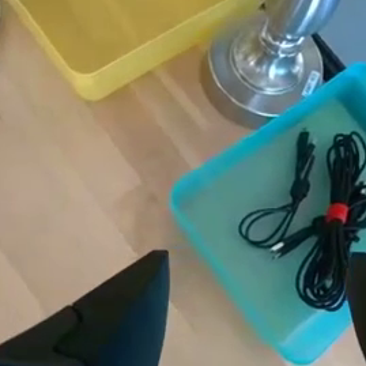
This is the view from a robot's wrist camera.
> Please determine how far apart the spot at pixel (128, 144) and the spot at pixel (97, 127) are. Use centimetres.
About 3.6 cm
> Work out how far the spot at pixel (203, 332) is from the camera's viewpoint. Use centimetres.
About 40.6 cm
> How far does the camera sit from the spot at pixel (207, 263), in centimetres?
About 42.2 cm
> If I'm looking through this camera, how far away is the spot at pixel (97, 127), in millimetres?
About 453 mm
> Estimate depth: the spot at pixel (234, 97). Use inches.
About 17.6 in
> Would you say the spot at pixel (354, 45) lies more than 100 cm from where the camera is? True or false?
True
